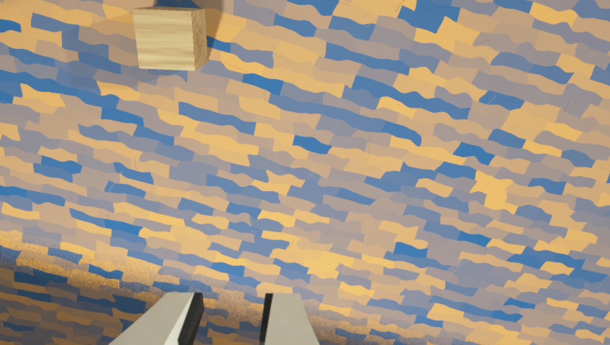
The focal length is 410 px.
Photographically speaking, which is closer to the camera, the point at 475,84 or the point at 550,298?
the point at 475,84

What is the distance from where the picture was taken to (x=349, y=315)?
393mm

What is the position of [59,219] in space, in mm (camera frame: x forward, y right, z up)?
(353, -211, -41)

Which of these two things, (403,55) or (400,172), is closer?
(403,55)

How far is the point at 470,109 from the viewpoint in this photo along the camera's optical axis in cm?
30.9

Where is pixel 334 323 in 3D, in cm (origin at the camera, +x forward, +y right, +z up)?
(39.7, 2.8, -14.7)

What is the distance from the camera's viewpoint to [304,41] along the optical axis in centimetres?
29.1

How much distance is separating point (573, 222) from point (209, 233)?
311 mm

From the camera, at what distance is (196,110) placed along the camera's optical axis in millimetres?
312

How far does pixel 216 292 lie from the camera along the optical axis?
384 mm

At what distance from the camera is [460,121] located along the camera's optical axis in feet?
1.03

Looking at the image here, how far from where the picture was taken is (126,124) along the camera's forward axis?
12.51 inches

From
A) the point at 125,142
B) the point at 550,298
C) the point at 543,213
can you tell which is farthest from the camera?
the point at 550,298

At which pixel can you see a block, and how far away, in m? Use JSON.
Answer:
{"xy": [170, 37], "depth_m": 0.257}

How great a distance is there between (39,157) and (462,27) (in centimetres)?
33.8

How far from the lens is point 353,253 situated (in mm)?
364

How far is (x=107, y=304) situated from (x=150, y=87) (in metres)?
0.22

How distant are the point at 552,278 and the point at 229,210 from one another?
297mm
